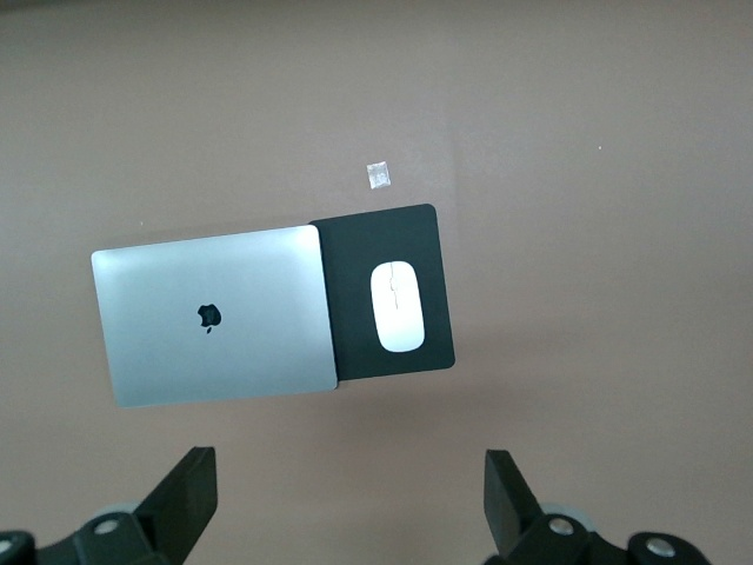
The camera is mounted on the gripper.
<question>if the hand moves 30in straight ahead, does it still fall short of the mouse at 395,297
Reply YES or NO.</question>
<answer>NO</answer>
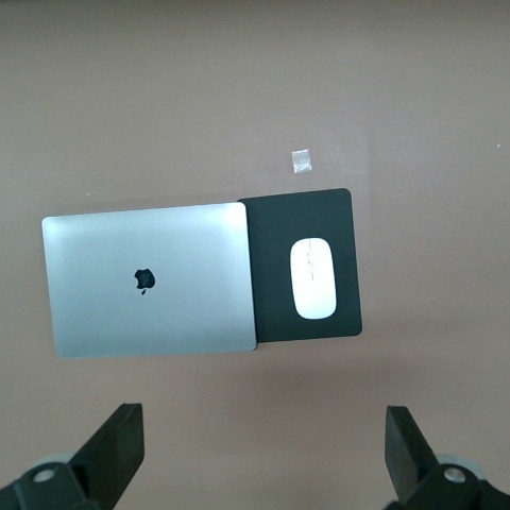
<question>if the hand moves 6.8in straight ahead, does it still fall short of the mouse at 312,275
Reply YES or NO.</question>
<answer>YES</answer>
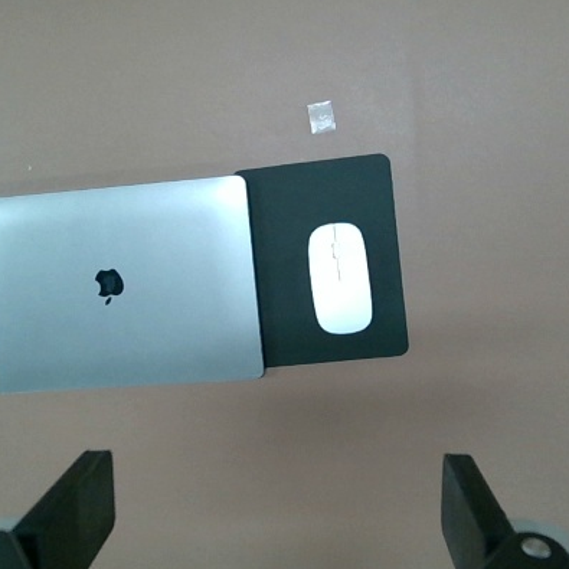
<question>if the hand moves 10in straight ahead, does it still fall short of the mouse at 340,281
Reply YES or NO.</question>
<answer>YES</answer>
